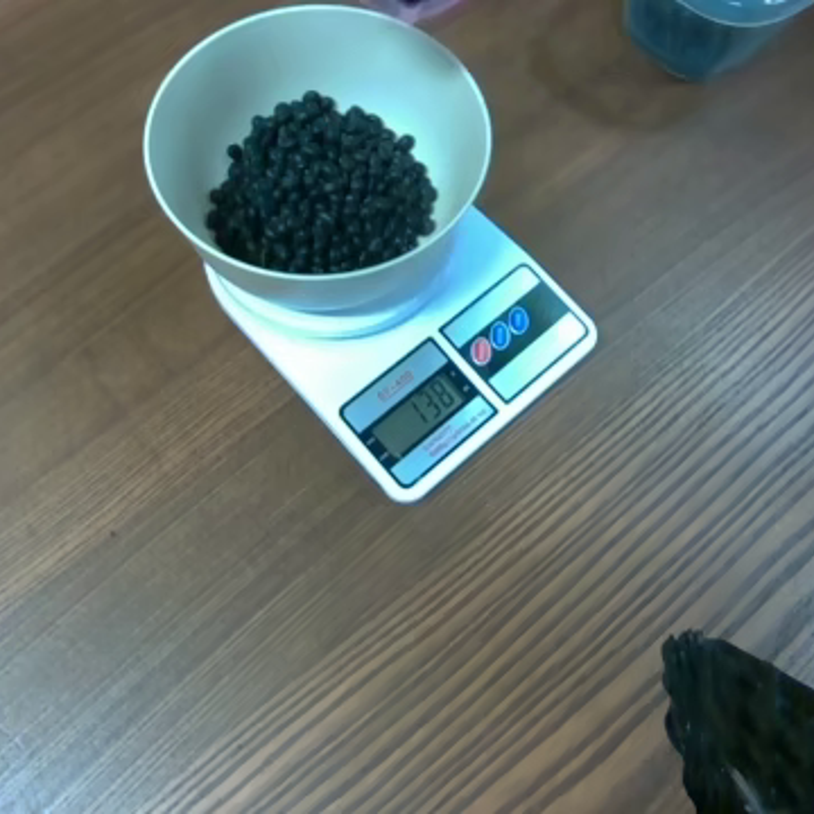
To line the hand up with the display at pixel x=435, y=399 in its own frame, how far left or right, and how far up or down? right by 0.048 meters and down by 0.095 meters
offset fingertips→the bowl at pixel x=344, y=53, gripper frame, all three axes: right by 0.000 meters, up by 0.071 meters and forward by 0.369 meters
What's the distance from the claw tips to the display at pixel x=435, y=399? 0.302 meters
